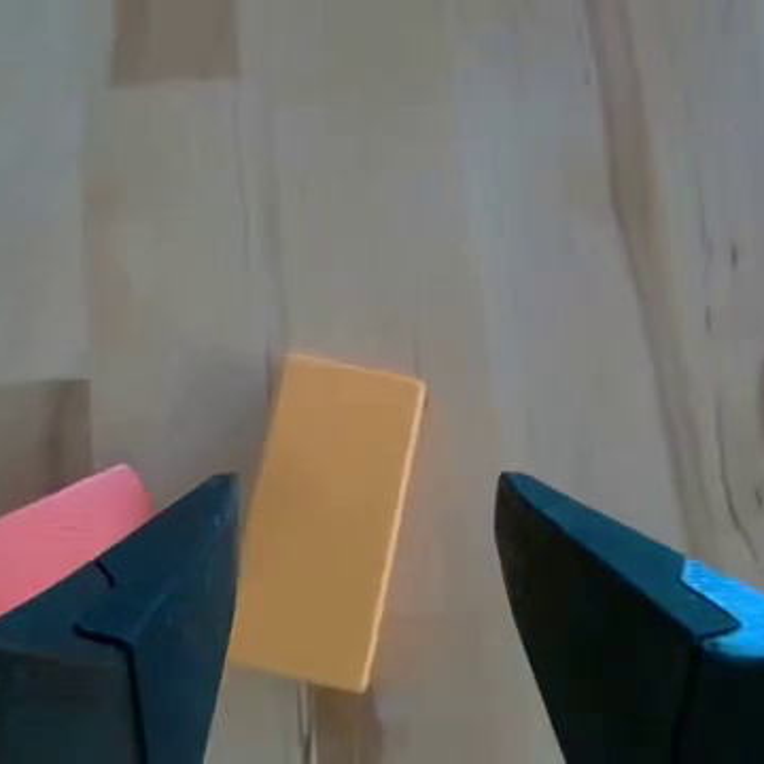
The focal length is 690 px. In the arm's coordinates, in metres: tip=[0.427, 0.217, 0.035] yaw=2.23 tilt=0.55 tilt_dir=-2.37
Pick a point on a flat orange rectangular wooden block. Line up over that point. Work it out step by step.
Flat orange rectangular wooden block: at (332, 550)
Going straight down, the gripper lands at: (374, 503)
Error right in the image ≈ -0.008 m
Error up in the image ≈ -0.009 m
Image right, in the arm's axes = (cos(yaw), sin(yaw)) = (cos(2.23), sin(2.23)) = (-0.612, 0.790)
Image up, in the arm's axes = (-sin(yaw), cos(yaw)) = (-0.790, -0.612)
Move = error right × image right + error up × image up = -0.008 × (-0.612, 0.790) + (-0.009) × (-0.790, -0.612) = (0.012, -0.001) m
Goal = tip + move = (0.427, 0.217) + (0.012, -0.001) = (0.439, 0.216) m
Length of the move = √(0.012² + (-0.001)²) = 0.012 m
Lined up before moving (within 0.02 m)? 0.012 < 0.02, so yes
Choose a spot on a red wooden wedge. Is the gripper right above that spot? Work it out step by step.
Red wooden wedge: at (26, 574)
Going straight down, the gripper lands at: (374, 503)
Error right in the image ≈ -0.064 m
Error up in the image ≈ -0.014 m
Image right, in the arm's axes = (cos(yaw), sin(yaw)) = (cos(2.23), sin(2.23)) = (-0.612, 0.790)
Image up, in the arm's axes = (-sin(yaw), cos(yaw)) = (-0.790, -0.612)
Move = error right × image right + error up × image up = -0.064 × (-0.612, 0.790) + (-0.014) × (-0.790, -0.612) = (0.050, -0.042) m
Goal = tip + move = (0.427, 0.217) + (0.050, -0.042) = (0.477, 0.175) m
Length of the move = √(0.050² + (-0.042)²) = 0.065 m
Lined up (within 0.02 m)? 0.065 ≥ 0.02, so no
